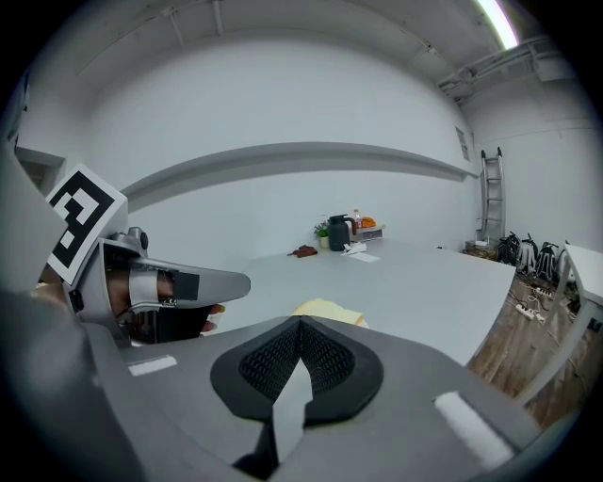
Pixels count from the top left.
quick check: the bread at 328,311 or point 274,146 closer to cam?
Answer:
The bread at 328,311
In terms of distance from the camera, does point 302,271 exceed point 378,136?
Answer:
Nope
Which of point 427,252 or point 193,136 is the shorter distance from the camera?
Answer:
Point 427,252
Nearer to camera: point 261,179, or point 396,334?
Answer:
Point 396,334
